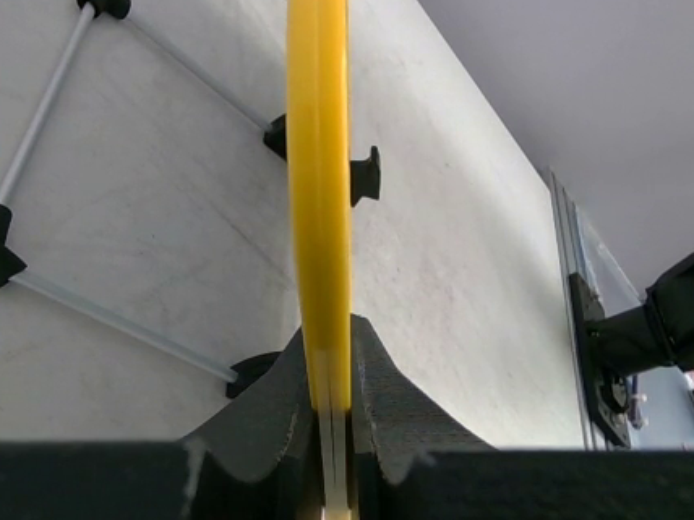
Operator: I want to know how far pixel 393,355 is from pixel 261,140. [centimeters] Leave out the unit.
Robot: 13.5
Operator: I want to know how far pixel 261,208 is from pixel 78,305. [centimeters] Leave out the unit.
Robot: 12.0
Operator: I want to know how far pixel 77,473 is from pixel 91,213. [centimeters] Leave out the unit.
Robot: 21.3
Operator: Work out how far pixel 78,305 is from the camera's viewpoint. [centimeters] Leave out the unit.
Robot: 20.9
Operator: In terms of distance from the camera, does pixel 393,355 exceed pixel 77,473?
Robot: yes
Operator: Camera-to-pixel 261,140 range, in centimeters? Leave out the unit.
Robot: 33.5
